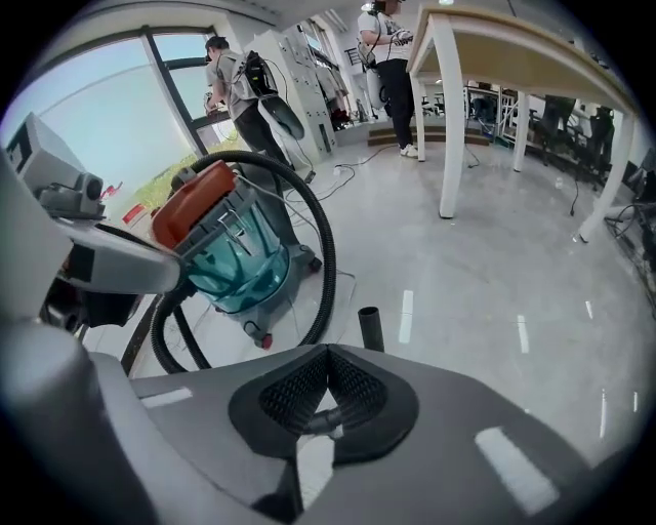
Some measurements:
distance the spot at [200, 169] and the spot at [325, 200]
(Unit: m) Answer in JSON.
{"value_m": 0.724}

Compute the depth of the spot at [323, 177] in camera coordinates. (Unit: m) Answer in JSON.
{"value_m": 1.258}

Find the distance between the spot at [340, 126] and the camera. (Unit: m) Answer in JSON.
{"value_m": 2.555}

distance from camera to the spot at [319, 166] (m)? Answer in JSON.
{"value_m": 1.611}

